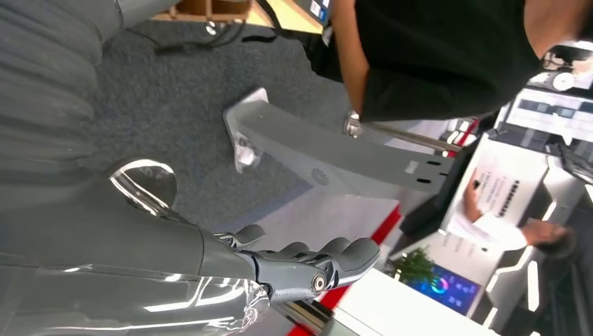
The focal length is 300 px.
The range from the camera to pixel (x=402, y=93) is 59 centimetres.
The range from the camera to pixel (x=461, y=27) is 55 centimetres.
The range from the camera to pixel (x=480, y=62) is 55 centimetres.
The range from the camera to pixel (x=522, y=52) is 55 centimetres.
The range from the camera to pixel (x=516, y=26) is 54 centimetres.
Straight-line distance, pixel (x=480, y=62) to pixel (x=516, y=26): 8 centimetres.
